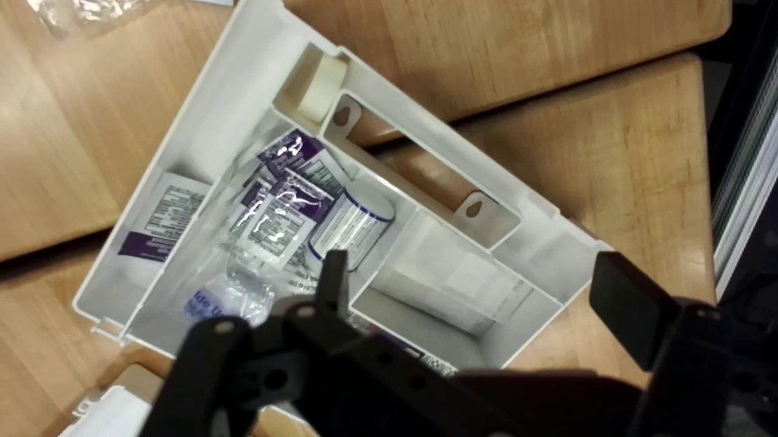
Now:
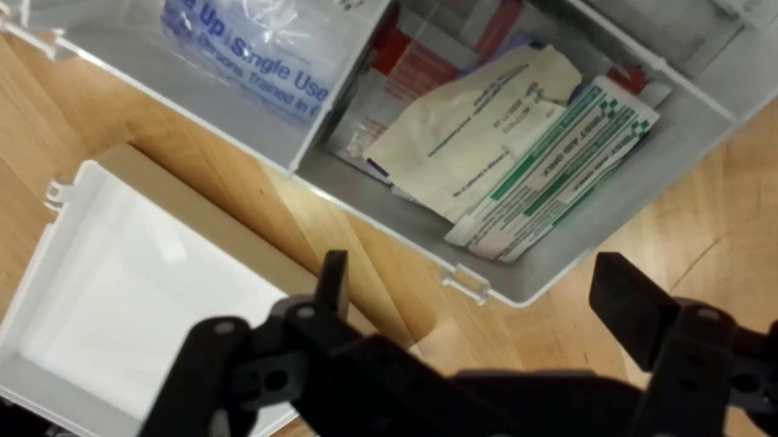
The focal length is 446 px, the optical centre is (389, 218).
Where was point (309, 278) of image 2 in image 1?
out of view
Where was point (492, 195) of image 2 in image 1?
hidden
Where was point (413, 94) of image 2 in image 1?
hidden
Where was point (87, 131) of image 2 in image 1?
[107, 355]
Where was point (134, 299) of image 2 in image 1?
out of view
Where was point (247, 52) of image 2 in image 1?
hidden
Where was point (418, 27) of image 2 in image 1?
hidden
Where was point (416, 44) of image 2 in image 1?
hidden
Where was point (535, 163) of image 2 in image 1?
hidden
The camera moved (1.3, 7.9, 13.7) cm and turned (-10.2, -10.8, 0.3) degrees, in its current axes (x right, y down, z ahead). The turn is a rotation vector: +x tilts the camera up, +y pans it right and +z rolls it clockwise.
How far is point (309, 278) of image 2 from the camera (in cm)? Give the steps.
Match in image 1: out of view, so can't triangulate
Estimated depth: about 23.7 cm
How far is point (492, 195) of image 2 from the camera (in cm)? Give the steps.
Match in image 1: hidden, so can't triangulate
Estimated depth: about 16.9 cm
